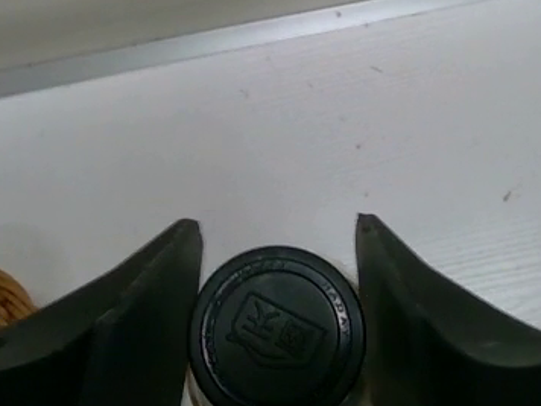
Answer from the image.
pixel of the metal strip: 265,35
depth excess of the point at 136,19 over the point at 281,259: 31cm
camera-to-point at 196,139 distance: 38cm
